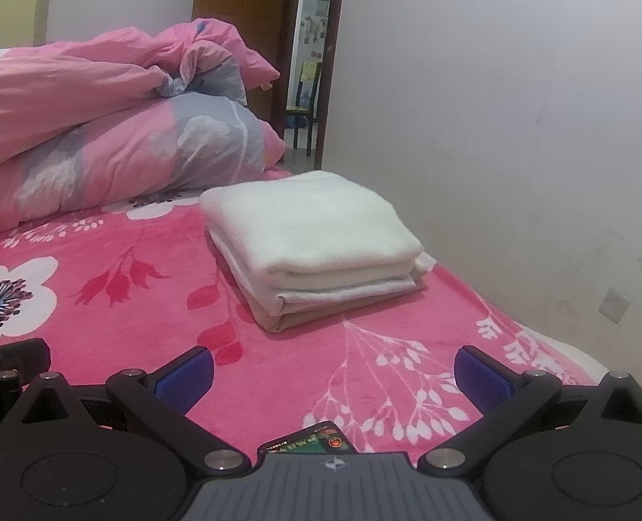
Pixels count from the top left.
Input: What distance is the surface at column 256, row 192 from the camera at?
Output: Close to 0.487 m.
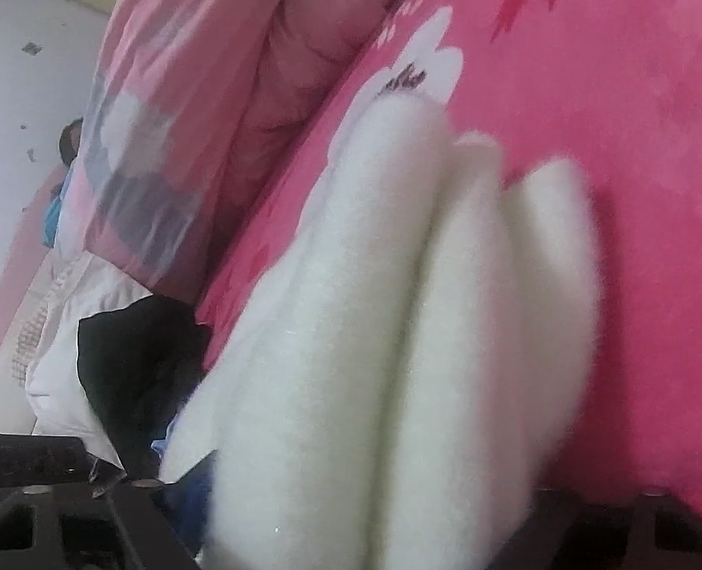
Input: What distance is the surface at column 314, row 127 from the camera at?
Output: Close to 0.630 m.
